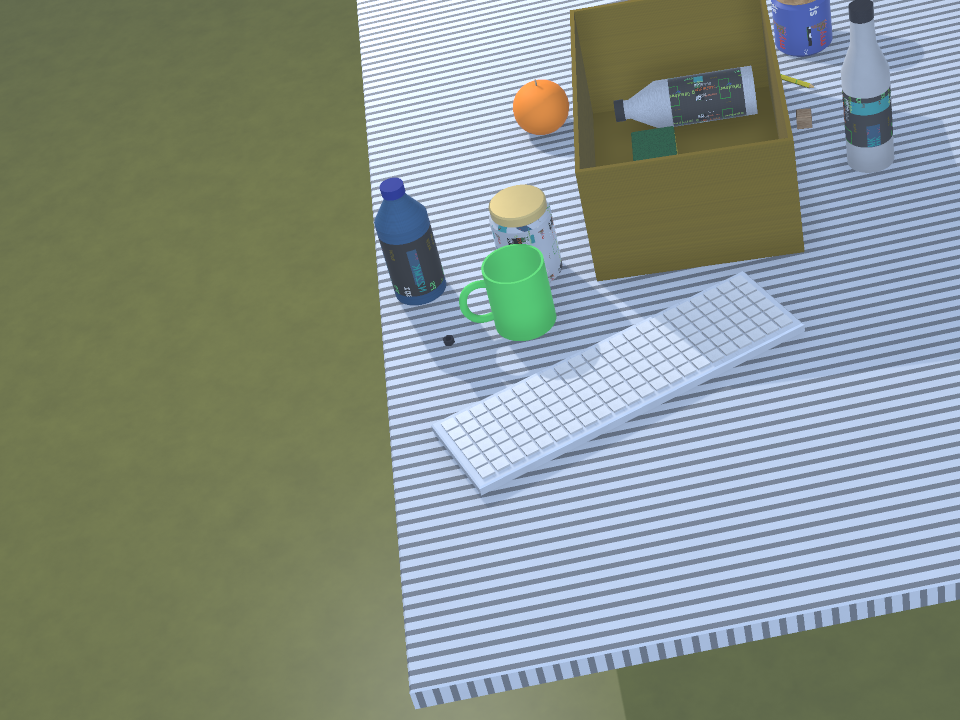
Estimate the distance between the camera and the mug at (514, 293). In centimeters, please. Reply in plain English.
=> Close to 209 centimetres.
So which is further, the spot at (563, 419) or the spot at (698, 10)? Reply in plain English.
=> The spot at (698, 10) is further away.
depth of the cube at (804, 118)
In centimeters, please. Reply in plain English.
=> Looks like 234 centimetres.
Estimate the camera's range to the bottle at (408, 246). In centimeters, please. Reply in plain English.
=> Approximately 217 centimetres.
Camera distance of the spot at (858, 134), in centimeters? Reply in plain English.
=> Somewhere near 222 centimetres.
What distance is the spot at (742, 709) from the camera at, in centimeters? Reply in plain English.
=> Maybe 252 centimetres.
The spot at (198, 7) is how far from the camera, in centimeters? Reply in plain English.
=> 447 centimetres.
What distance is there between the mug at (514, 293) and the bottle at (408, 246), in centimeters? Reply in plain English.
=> About 17 centimetres.
